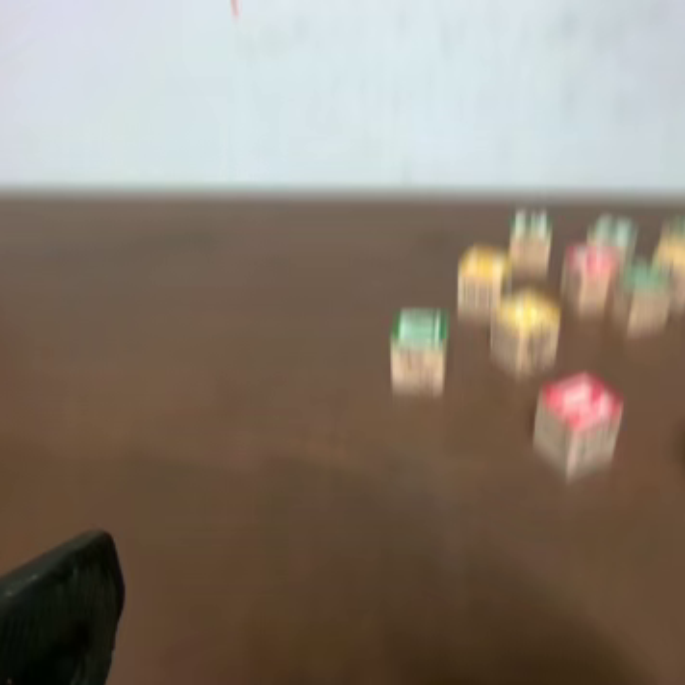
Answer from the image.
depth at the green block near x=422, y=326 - 36 centimetres
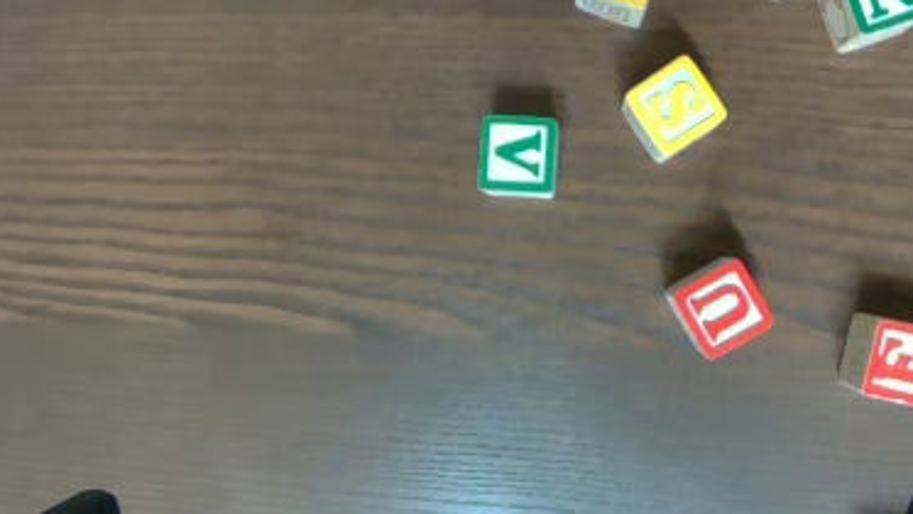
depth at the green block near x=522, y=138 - 32 centimetres
